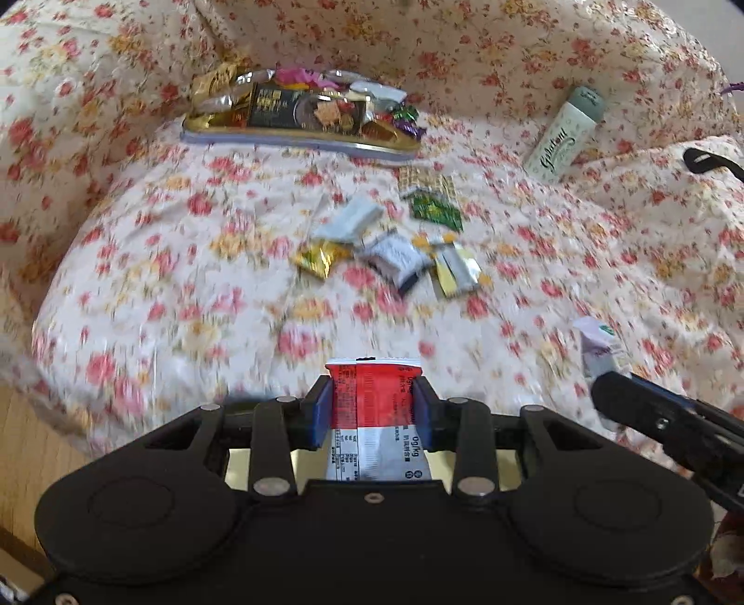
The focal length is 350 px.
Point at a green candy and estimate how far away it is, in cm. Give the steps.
Position in the image: (427, 206)
Edge pixels: (409, 201), (462, 218)
Span in the image = sqrt((462 - 409)**2 + (218 - 201)**2) = 56 px
Physical span ~ 6.2 cm
Depth = focal length * physical span / span in the image = 350 * 6.2 / 56 = 38.8 cm
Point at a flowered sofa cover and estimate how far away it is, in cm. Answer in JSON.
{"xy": [145, 248], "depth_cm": 25.5}
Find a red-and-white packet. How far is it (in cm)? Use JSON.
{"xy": [375, 444], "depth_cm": 11.5}
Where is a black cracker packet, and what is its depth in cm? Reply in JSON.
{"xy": [275, 108], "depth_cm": 34.5}
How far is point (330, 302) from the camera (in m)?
0.27
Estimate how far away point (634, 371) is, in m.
0.31
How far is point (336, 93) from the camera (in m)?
0.39
